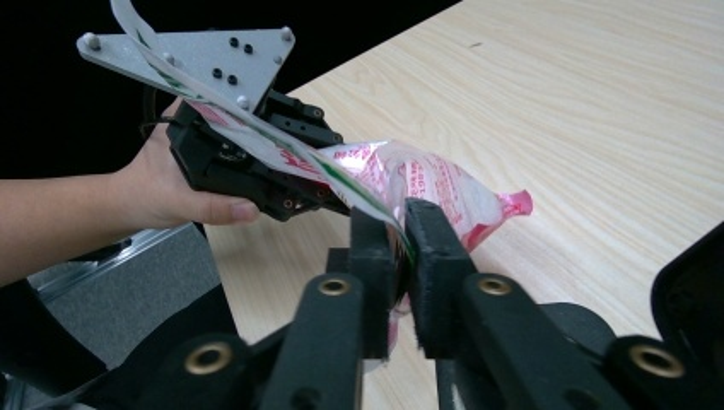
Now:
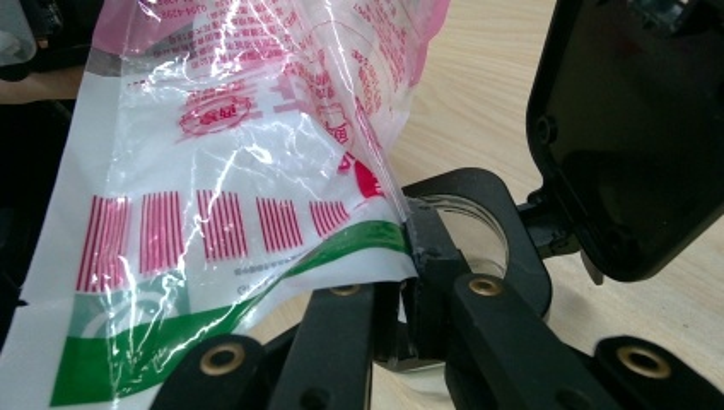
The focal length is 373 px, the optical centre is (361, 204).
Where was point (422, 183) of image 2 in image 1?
hidden
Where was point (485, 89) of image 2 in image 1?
[556, 176]
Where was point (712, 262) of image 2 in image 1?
out of view
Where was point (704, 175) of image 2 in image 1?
out of view
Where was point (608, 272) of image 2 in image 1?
on the gripper
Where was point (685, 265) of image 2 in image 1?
out of view
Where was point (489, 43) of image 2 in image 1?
[562, 126]
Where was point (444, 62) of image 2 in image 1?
[515, 135]
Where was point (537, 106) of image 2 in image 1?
[671, 277]
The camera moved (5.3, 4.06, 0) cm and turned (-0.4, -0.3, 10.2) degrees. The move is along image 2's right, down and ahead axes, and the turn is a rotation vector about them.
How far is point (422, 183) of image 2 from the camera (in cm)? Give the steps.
In image 1: hidden, so can't triangulate
Estimated depth ≈ 16.2 cm
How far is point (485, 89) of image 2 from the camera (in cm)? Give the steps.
In image 1: (556, 176)
Lens distortion: small
With the camera's turn undone = (556, 176) rotated by (0.4, 0.3, -10.2) degrees = (550, 139)
Shift in x = 550 - 485 = 65 px
Pixels from centre = 550 - 361 = 189 px
Depth = (focal length * move right - pixels from centre * move ahead) / shift = (373 * 5.3 - 189 * 0) / 65 = (1976.9 - 0) / 65 = 1976.9 / 65 = 30.4 cm
